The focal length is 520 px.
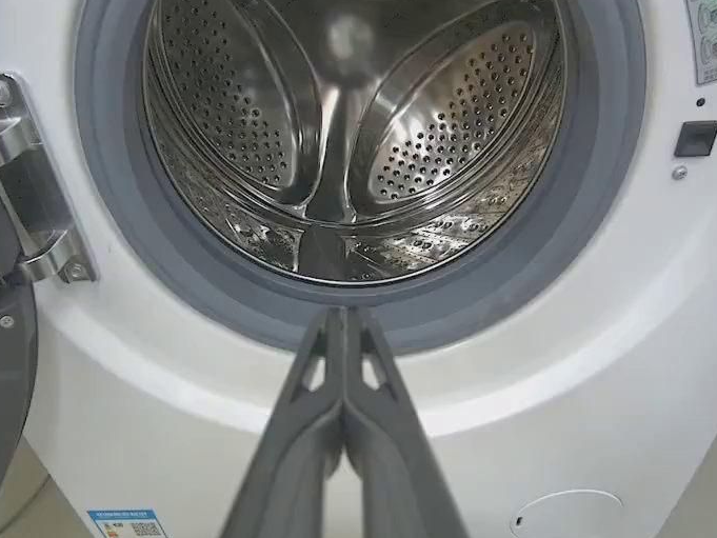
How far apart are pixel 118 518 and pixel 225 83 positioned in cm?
48.7

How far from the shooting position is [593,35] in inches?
11.17

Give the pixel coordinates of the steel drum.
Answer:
(359, 126)

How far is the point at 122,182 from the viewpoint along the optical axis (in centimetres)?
32.9

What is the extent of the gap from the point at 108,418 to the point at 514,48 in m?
0.59

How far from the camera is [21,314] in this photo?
0.31m

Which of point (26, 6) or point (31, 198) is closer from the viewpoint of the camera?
point (26, 6)

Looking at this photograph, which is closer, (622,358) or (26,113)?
(26,113)

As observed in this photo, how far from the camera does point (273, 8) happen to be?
58.5 cm

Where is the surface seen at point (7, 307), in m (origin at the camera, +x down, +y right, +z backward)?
(0.024, -0.212, -0.303)

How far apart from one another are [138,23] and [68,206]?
5.02 inches

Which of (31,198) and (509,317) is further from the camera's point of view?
(509,317)

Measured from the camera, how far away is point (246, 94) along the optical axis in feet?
2.03

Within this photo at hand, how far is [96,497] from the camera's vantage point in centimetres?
48.4

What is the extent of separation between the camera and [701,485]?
2.077 ft

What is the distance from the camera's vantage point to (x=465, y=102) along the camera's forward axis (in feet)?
2.18

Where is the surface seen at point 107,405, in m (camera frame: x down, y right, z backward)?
(0.113, -0.207, -0.412)

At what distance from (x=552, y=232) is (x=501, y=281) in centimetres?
5.1
